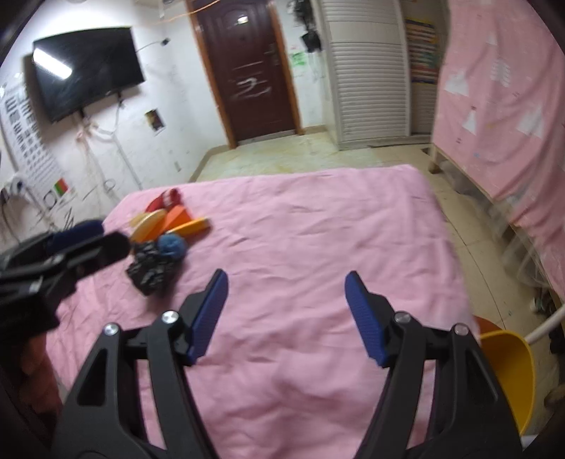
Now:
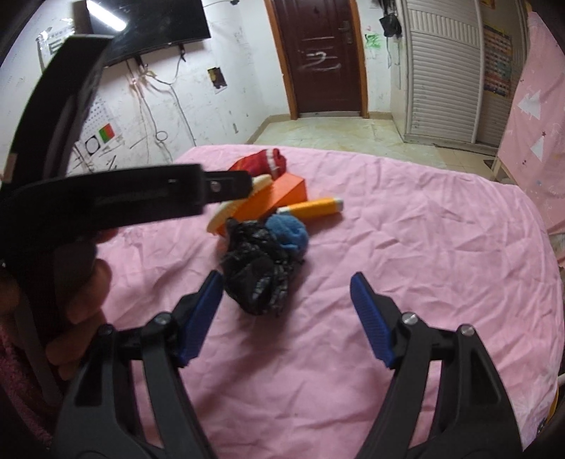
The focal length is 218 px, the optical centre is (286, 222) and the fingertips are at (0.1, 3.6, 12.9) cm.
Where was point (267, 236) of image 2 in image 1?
[154, 248]
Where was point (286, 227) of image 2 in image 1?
[166, 241]
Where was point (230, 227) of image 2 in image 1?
[133, 246]
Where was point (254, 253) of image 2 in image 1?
[143, 258]
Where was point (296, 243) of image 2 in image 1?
[174, 250]
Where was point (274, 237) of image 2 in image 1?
[160, 249]
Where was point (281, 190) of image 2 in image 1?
[170, 219]
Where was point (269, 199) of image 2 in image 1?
[162, 225]
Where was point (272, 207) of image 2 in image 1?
[163, 230]
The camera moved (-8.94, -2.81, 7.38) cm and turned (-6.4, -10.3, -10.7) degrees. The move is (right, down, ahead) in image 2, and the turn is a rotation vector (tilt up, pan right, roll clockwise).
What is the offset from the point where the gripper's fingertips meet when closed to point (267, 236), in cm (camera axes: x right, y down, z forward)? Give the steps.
Same point in image 1: (154, 248)
Lens distortion: too large to triangulate
Depth by eye ≈ 14.4 cm
Right of the camera = (x − centre x) × depth / focal length = (267 − 286) × 14.4 / 218 = -1.3 cm
Down from the camera = (y − centre y) × depth / focal length = (236 − 222) × 14.4 / 218 = 0.9 cm
Offset = (right, down, depth) − fingertips = (-1.3, 0.9, 14.4) − (0.1, 3.6, 12.9) = (-1.4, -2.7, 1.5) cm
If I closed now, would that point be between the fingertips? no
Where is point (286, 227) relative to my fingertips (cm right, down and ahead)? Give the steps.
Same point in image 1: (166, 241)
Lens distortion: too large to triangulate
Depth by eye ≈ 15.7 cm
Right of the camera = (x − centre x) × depth / focal length = (286 − 286) × 15.7 / 218 = 0.0 cm
Down from the camera = (y − centre y) × depth / focal length = (227 − 222) × 15.7 / 218 = 0.4 cm
Offset = (right, down, depth) − fingertips = (0.0, 0.4, 15.7) − (0.1, 3.6, 12.9) = (-0.1, -3.2, 2.8) cm
If I closed now, would that point be between the fingertips? no
